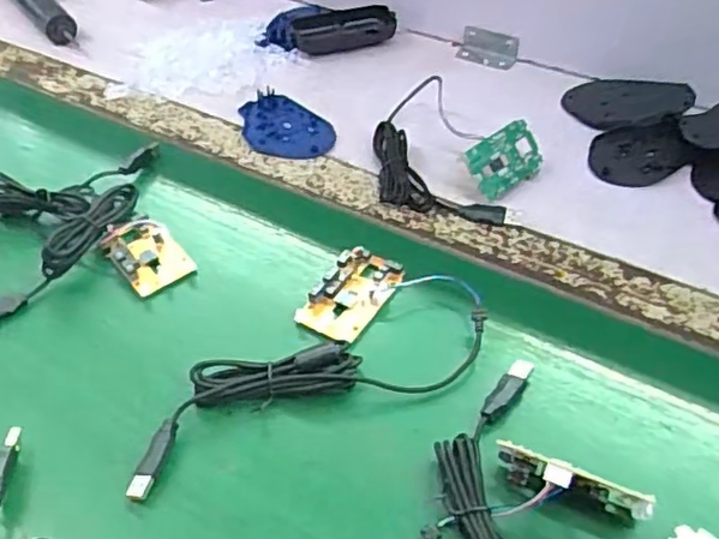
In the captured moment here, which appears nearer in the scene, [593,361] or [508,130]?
[593,361]

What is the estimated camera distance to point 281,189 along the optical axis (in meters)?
0.60

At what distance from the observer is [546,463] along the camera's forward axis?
1.187 ft

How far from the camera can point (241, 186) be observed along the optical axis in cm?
60.6

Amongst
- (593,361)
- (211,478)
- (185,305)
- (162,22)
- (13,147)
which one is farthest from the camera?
(162,22)

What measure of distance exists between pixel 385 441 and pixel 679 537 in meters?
0.16

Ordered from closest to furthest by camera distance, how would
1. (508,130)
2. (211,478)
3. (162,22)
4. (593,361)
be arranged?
1. (211,478)
2. (593,361)
3. (508,130)
4. (162,22)

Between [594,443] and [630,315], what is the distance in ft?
0.35

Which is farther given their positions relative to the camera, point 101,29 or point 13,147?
point 101,29

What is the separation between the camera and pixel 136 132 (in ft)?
2.12

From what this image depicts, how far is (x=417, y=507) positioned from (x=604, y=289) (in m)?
0.22

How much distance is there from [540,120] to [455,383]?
0.34 meters

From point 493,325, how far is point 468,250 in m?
0.09

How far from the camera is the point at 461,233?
1.808ft

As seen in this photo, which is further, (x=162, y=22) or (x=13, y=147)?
(x=162, y=22)

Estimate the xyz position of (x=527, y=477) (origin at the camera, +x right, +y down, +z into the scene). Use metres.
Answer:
(0.092, 0.113, 0.393)

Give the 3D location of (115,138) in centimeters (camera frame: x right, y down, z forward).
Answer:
(-22.1, -11.9, 64.8)

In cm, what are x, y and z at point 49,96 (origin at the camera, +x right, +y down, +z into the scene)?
(-30.9, -17.3, 71.3)

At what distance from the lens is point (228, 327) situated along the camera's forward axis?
495 mm

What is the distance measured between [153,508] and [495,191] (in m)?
0.35

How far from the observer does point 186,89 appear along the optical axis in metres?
0.70

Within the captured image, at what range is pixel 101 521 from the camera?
386mm

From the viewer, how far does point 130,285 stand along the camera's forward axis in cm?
51.4
